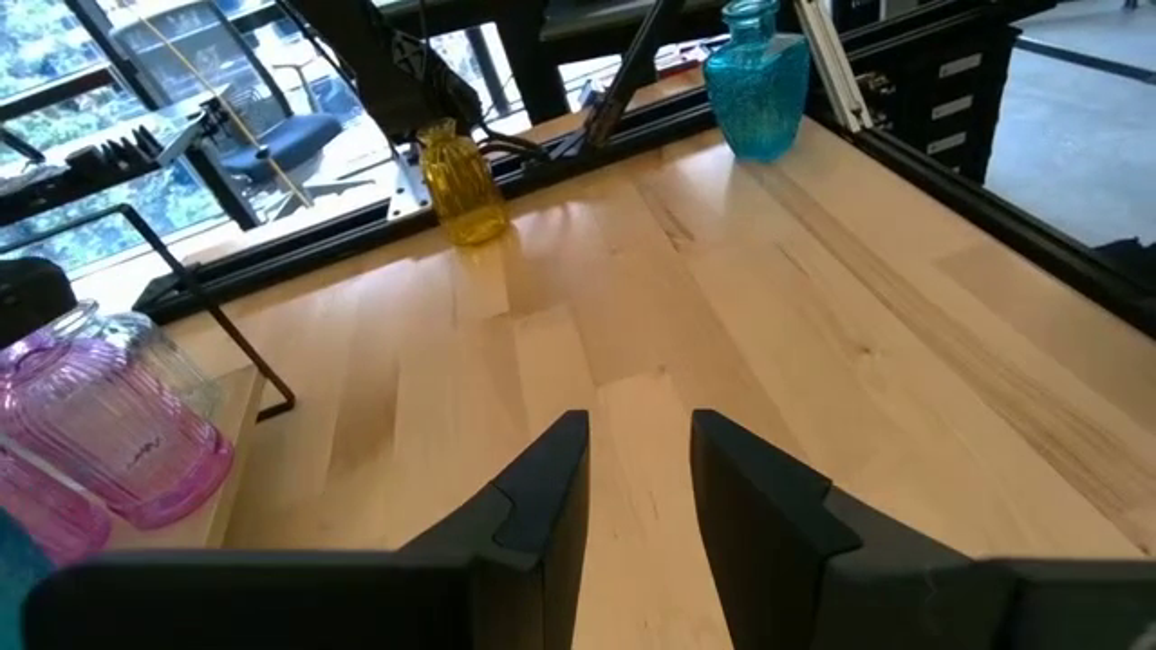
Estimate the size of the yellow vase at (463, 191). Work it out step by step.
True size ≈ 11.0 cm
Edge pixels: (435, 124), (484, 240)
Size in pixels = √((484 − 435)² + (240 − 124)²) = 126 px
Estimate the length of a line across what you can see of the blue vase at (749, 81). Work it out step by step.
True size ≈ 8.5 cm
Edge pixels: (707, 81), (808, 81)
Size in pixels = 808 − 707 = 101 px
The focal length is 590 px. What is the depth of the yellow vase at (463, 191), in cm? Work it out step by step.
Depth = focal length × true size ÷ size in pixels = 590 × 11.0 ÷ 126 = 51.5 cm
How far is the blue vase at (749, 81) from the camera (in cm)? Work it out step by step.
Depth = focal length × true size ÷ size in pixels = 590 × 8.5 ÷ 101 = 49.7 cm
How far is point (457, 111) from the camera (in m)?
0.543
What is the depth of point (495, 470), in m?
0.350
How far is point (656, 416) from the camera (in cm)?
34.7
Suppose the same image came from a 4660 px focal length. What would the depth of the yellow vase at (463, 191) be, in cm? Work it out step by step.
Depth = focal length × true size ÷ size in pixels = 4660 × 11.0 ÷ 126 = 406.8 cm
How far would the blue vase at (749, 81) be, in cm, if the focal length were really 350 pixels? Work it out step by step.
Depth = focal length × true size ÷ size in pixels = 350 × 8.5 ÷ 101 = 29.5 cm
